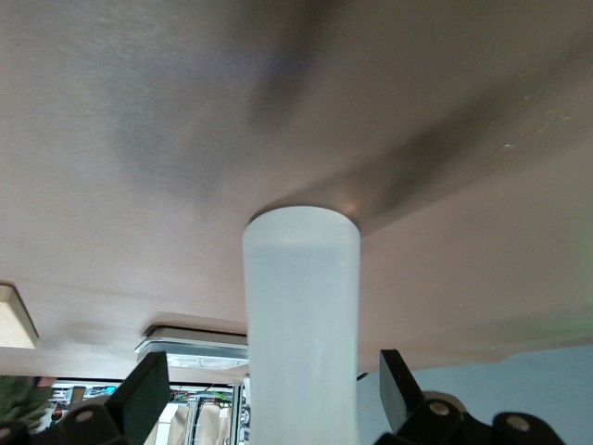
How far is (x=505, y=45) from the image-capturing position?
0.108 m

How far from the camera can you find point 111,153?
0.158 meters

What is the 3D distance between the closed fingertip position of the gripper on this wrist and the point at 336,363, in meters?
0.030

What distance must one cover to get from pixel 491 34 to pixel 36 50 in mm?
140

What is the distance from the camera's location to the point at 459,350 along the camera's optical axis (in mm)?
656

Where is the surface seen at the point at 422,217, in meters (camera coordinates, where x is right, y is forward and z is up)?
(0.071, 0.206, 0.004)

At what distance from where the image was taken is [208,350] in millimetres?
496

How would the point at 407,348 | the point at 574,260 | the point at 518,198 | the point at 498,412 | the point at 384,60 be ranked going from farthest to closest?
the point at 498,412 → the point at 407,348 → the point at 574,260 → the point at 518,198 → the point at 384,60

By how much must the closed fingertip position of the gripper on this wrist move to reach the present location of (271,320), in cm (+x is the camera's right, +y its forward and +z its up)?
(-0.3, 1.7, 1.1)

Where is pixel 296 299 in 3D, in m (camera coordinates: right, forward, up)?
(-0.001, 0.180, -0.038)

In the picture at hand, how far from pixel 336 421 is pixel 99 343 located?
0.621m

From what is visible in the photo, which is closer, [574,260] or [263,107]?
[263,107]

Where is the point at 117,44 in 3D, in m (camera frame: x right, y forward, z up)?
(-0.056, 0.110, 0.056)

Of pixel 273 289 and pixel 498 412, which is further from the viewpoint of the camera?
pixel 498 412

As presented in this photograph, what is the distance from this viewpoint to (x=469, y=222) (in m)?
0.211

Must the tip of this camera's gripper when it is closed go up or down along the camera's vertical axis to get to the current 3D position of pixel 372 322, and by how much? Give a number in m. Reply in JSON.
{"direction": "down", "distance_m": 0.064}

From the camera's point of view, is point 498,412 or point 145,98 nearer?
point 145,98

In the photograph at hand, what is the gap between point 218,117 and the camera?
0.451ft

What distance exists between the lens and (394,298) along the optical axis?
1.154 feet

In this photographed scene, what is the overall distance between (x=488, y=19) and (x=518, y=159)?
0.252ft

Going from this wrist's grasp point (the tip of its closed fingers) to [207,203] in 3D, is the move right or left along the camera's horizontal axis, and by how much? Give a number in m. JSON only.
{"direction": "left", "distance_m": 0.039}

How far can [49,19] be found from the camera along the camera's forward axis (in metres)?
0.103

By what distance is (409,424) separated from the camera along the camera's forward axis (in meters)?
0.098

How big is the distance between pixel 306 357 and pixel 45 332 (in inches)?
21.44

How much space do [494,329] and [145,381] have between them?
488mm

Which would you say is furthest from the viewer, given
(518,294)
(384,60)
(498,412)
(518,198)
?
(498,412)
